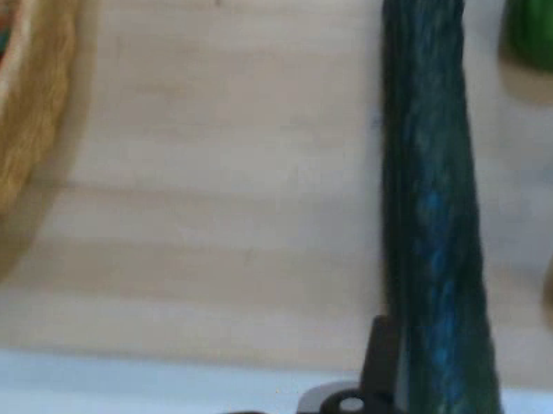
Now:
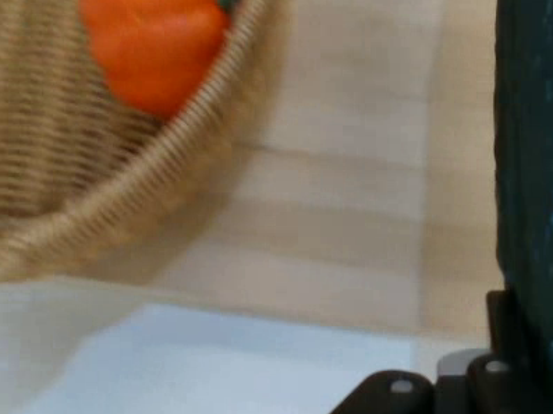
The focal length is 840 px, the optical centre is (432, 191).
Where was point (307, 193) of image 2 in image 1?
[116, 229]
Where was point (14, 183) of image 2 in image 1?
out of view
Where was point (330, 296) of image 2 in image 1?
[143, 335]
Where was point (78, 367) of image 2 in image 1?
out of view
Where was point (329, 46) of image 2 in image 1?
[137, 76]
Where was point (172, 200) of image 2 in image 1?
out of view
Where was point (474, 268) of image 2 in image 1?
[288, 296]
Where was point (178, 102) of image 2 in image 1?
out of view
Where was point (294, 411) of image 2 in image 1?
out of view
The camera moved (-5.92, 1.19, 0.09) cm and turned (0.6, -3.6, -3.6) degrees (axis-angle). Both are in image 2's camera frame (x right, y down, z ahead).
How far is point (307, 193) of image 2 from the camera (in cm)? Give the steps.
Match in image 1: (116, 229)
Lens distortion: small
With the camera's turn undone = (116, 229) rotated by (-0.6, 3.6, 3.6) degrees = (173, 219)
Disparity in x = 173 - 307 = -134 px
Pixels from centre = 173 - 432 = -259 px
Depth = (focal length * move right - pixels from centre * move ahead) / disparity = (840 * (-5.92) - (-259) * 0.09) / (-134) = (-4972.8 - (-23.31)) / (-134) = -4949.49 / (-134) = 36.9 cm
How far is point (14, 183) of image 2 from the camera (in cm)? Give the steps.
Match in image 1: out of view, so can't triangulate
Depth ≈ 37.8 cm
